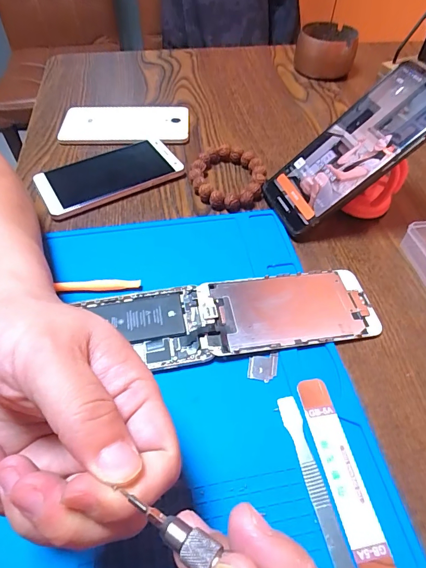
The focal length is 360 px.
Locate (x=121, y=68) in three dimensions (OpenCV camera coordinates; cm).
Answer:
(-14.0, -33.1, 55.0)

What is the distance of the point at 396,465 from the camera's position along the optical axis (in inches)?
8.55

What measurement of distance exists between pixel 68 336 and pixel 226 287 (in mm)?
153

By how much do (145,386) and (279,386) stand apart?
0.114 meters

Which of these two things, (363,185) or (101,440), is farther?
(363,185)

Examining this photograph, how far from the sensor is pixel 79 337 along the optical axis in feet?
0.514

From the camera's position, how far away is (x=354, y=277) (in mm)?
301

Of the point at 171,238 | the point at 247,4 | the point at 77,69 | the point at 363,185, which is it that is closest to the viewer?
the point at 363,185

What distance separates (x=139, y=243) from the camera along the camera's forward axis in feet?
1.121

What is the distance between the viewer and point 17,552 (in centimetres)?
18.5

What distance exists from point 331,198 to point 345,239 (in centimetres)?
4.5

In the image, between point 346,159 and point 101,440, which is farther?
point 346,159

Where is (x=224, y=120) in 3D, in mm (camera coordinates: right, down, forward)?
(15, -210, 458)

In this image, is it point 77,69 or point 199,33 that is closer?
point 77,69

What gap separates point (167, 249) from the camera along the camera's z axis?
34.7 cm

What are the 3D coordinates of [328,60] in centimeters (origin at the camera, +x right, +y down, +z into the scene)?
(17.2, -33.3, 53.2)

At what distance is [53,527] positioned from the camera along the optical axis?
0.410 feet

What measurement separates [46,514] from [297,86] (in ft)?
1.890

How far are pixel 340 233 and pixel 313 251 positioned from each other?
0.037 m

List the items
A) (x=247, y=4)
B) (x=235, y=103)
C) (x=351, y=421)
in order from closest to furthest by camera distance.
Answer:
1. (x=351, y=421)
2. (x=235, y=103)
3. (x=247, y=4)

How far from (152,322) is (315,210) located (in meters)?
0.174

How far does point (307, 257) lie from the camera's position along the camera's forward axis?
1.054ft

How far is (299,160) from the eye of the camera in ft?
1.130
